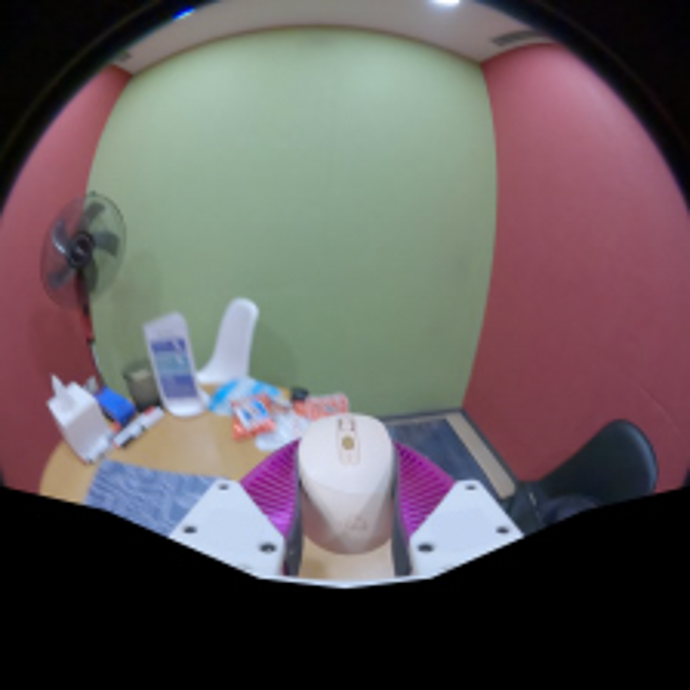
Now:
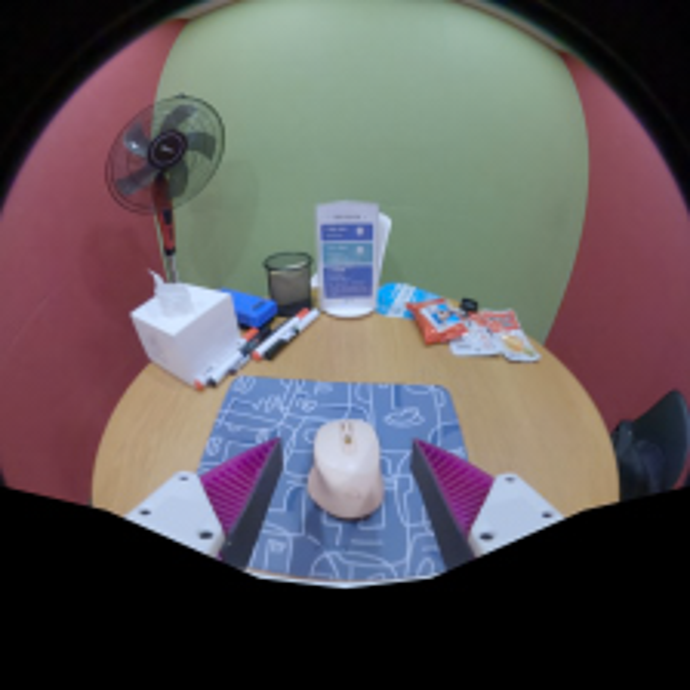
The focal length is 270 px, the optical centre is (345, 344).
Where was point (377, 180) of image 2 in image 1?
[261, 265]
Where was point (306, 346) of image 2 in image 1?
[148, 440]
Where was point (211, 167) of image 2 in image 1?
[116, 263]
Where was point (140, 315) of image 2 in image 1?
[50, 406]
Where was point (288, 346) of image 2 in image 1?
[137, 440]
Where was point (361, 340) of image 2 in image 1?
[186, 436]
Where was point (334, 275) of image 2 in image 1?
[166, 381]
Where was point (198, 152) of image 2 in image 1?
[105, 251]
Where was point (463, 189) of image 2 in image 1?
[346, 261]
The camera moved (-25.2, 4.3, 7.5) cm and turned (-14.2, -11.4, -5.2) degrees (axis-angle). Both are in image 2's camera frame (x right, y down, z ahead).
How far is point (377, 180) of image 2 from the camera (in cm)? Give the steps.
Match in image 1: (261, 265)
Lens distortion: too large to triangulate
Depth by eye ≈ 100.3 cm
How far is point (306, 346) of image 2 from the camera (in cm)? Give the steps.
Match in image 1: (148, 440)
Lens distortion: too large to triangulate
Depth by eye ≈ 42.5 cm
